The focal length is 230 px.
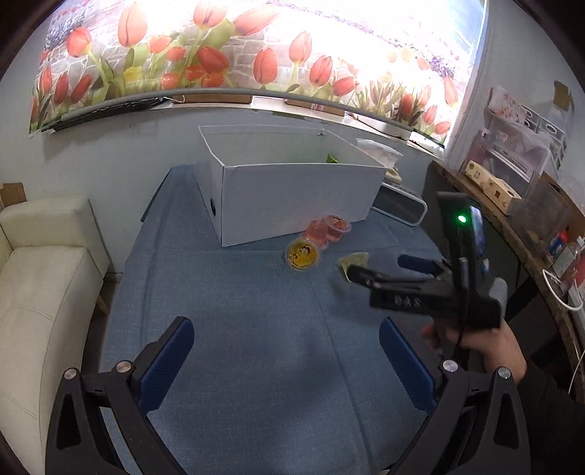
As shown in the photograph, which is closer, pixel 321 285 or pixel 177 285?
pixel 177 285

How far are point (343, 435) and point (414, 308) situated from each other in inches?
5.52

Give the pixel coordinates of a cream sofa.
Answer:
(40,277)

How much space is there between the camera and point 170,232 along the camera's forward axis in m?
0.304

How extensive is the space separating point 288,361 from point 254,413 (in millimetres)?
65

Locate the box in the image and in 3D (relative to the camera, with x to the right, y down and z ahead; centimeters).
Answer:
(292, 197), at (0.5, -7.6, 30.0)

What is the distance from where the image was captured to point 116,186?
0.540 meters

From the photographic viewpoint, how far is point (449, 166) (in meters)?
0.691

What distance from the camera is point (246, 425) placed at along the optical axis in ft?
0.512

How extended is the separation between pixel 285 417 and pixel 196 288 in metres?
0.174

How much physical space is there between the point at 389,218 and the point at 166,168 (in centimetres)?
61.3

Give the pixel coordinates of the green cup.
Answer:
[354,262]

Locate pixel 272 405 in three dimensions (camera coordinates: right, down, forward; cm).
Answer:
(-1.6, 14.2, 17.5)

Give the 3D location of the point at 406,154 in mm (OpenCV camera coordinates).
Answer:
(412, -346, 660)

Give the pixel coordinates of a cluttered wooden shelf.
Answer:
[501, 214]

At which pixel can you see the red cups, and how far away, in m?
[329, 230], 0.342 m

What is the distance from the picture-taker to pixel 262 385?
0.188 metres

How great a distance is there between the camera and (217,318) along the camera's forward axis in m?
0.229

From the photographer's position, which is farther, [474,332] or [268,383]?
[268,383]

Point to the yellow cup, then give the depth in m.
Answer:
(302,255), 0.295 m

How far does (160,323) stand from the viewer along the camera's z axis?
8.13 inches

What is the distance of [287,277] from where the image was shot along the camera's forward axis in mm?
290

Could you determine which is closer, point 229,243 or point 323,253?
point 229,243
